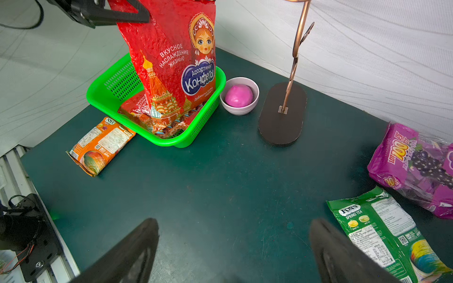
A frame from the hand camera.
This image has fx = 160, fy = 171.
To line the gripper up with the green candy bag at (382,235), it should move twenty-nine centimetres to the right and twenty-one centimetres down.
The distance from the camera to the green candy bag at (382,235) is thirty-one centimetres.
